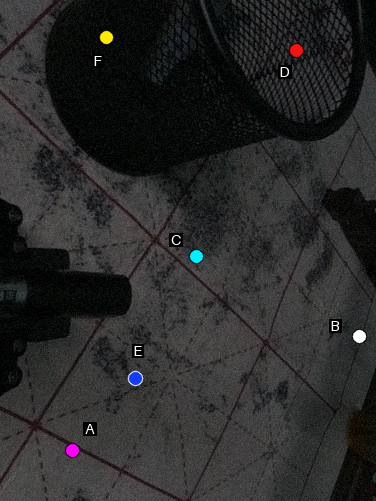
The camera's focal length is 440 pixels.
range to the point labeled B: 13.4 in.
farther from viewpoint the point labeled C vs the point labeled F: The point labeled C.
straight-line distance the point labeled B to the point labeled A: 9.5 in.
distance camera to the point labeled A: 7.4 in.
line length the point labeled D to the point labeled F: 3.4 in.
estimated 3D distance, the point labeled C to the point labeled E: 2.8 in.
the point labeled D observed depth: 7.6 in.
